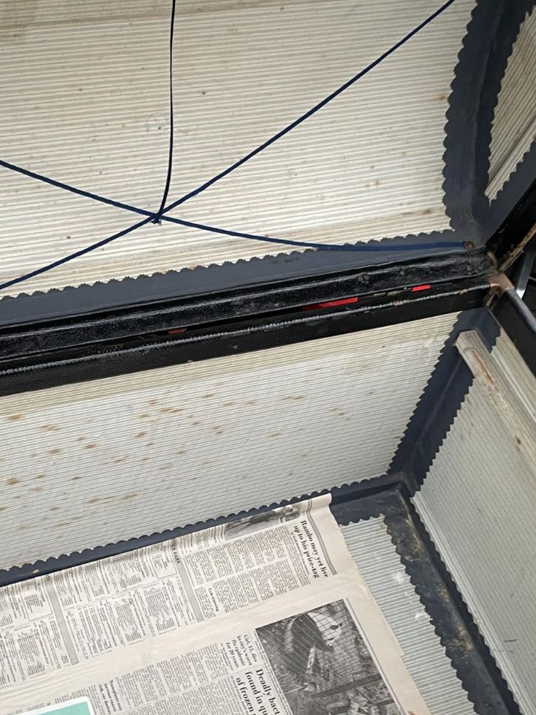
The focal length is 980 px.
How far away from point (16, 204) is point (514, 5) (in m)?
0.55

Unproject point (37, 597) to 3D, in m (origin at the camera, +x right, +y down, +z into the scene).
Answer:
(-0.31, 0.33, 1.30)

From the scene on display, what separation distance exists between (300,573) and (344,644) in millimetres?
118

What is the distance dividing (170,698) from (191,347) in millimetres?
464

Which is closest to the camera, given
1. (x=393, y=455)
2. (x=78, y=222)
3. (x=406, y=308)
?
(x=78, y=222)

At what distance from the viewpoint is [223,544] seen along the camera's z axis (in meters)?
1.39

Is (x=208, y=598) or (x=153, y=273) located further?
(x=208, y=598)

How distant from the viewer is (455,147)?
1160 millimetres

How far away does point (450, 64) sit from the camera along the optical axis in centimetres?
110

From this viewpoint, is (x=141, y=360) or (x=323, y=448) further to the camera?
(x=323, y=448)

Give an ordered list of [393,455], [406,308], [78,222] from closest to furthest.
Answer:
[78,222] < [406,308] < [393,455]

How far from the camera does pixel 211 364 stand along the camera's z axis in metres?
1.20

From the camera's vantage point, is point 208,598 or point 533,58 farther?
point 208,598

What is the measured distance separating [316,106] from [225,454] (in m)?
0.49

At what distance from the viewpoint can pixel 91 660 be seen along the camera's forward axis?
1.25m

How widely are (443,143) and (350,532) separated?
0.59m

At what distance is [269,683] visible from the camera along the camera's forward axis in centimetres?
127

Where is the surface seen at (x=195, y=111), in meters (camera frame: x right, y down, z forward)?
(-0.07, -0.25, 1.02)

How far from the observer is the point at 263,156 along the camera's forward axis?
109cm

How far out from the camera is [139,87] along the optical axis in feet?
3.19

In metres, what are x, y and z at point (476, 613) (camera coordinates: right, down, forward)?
(0.29, 0.36, 1.36)

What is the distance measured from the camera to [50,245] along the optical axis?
1025 millimetres

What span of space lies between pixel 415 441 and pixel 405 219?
412 millimetres
